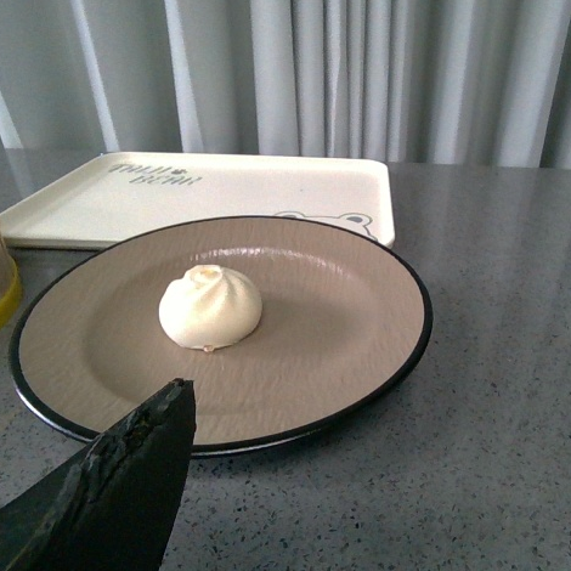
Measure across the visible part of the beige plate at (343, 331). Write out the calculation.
Physical size ~ 21.0 cm
Edges: (12, 366), (429, 306)
Apparent size = sqrt((429 - 12)**2 + (366 - 306)**2) = 421 px
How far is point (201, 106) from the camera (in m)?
0.667
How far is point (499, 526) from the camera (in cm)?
20.9
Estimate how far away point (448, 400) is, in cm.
27.7
